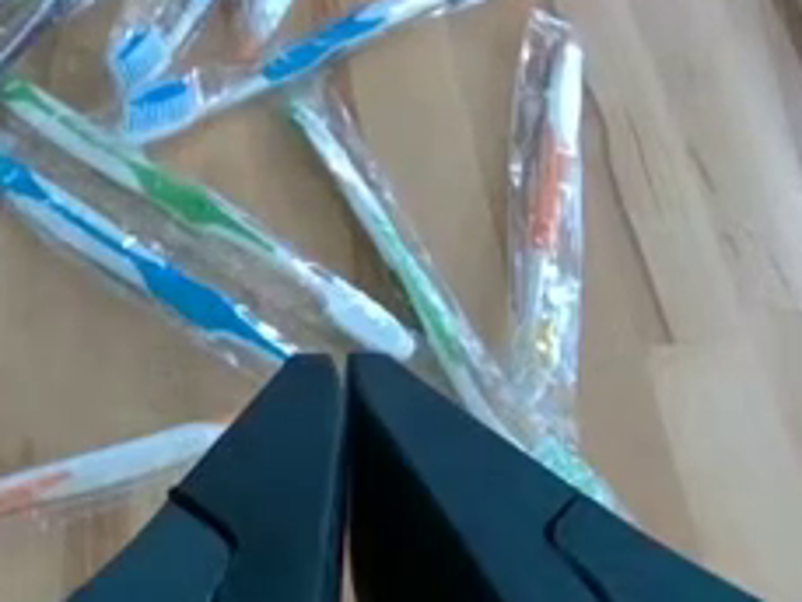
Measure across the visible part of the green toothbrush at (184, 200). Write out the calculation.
True span ≈ 16.6 cm
Edges: (4, 84), (412, 349)
Apparent span = √((412 − 4)² + (349 − 84)²) = 487 px
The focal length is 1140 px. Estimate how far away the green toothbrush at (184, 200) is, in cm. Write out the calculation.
Depth = focal length × true span / apparent span = 1140 × 16.6 / 487 = 38.9 cm
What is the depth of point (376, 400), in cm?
9.4
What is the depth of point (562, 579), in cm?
6.5
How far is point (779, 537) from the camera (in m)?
0.356
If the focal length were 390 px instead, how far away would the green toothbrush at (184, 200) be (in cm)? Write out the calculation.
Depth = focal length × true span / apparent span = 390 × 16.6 / 487 = 13.3 cm
